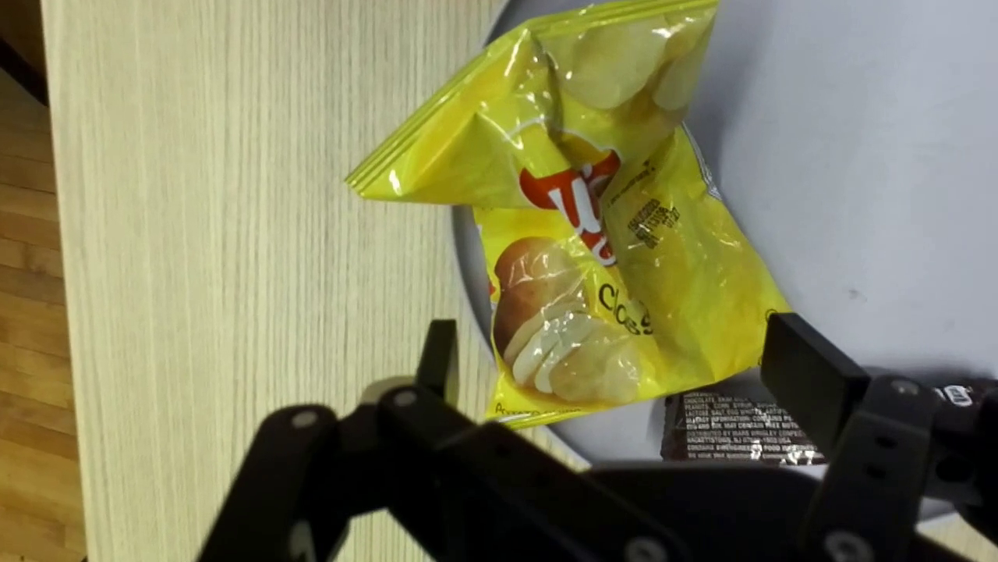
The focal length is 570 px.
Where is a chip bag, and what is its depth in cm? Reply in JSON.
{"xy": [549, 143], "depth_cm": 16.9}
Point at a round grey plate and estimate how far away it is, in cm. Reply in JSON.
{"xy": [844, 119], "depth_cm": 21.7}
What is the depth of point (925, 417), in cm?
10.8
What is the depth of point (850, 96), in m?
0.216
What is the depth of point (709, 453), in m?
0.234
